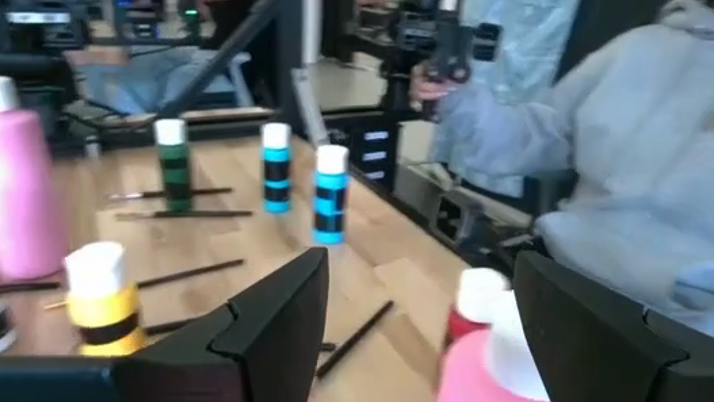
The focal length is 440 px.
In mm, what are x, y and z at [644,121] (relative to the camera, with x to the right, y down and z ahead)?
(417, -116, 606)

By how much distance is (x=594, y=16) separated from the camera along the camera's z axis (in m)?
1.524

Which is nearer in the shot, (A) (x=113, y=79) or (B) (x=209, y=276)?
(B) (x=209, y=276)

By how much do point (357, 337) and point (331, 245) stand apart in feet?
0.454

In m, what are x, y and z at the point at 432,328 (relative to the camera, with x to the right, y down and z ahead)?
(0.063, 0.104, 0.355)

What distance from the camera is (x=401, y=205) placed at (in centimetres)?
55.7

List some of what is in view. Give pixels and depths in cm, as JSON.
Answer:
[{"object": "yellow-banded bottle", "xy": [100, 299], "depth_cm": 25.0}, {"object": "grey hoodie", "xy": [667, 156], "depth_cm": 57.7}, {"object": "wooden tabletop", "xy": [396, 272], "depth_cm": 42.3}, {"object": "tall pink bottle", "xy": [10, 177], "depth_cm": 34.8}, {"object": "red-labelled small bottle", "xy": [470, 309], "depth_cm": 24.6}]

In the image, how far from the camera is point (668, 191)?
569 millimetres

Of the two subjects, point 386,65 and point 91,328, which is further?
point 386,65

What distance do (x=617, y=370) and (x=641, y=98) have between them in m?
0.688

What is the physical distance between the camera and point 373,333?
34.6 cm

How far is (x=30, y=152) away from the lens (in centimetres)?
35.3

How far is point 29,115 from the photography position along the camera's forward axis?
351 millimetres

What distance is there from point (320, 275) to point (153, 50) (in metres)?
2.122

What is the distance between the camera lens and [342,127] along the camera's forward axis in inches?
32.84

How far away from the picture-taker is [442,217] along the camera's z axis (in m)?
0.473

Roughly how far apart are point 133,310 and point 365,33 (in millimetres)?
875

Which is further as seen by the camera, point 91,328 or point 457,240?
point 457,240
